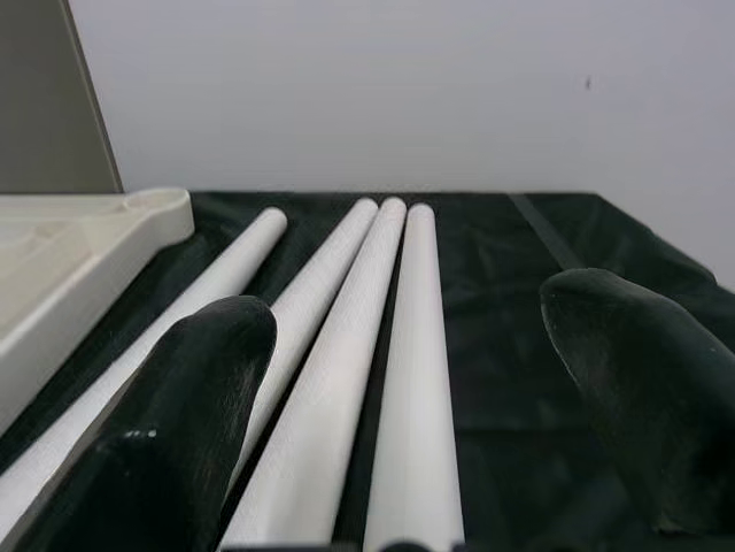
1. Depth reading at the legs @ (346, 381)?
23.4 cm or so.
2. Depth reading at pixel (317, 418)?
20.8 cm or so.
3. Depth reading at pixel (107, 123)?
47.5 cm or so.
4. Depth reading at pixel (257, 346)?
8.8 cm or so.
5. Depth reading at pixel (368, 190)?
51.8 cm or so.
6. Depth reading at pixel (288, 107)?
48.5 cm or so.
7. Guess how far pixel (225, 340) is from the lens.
About 7.7 cm from the camera.
